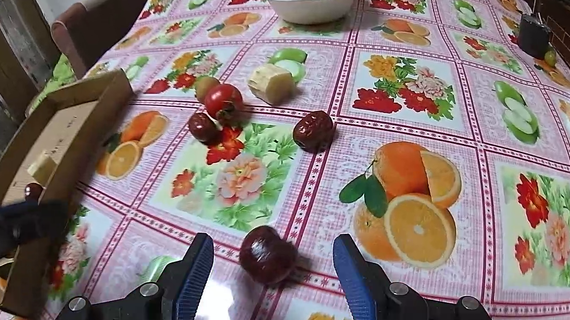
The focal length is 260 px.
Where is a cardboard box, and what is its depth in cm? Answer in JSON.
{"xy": [70, 123], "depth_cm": 28.2}
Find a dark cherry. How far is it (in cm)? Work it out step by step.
Location: (267, 257)
Endpoints: (244, 238), (289, 274)
Size in the image = √((289 - 244)² + (274 - 238)²) = 58 px
Actual size ≈ 2.9 cm
Distance = focal length × actual size / size in the image = 260 × 2.9 / 58 = 13.0 cm
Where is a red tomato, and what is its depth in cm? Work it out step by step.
Location: (223, 101)
Endpoints: (208, 114), (237, 89)
Size in the image = √((237 - 208)² + (114 - 89)²) = 38 px
Actual size ≈ 3.1 cm
Distance = focal length × actual size / size in the image = 260 × 3.1 / 38 = 21.2 cm
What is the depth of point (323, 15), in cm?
27.8
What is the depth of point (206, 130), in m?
0.200
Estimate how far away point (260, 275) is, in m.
0.121
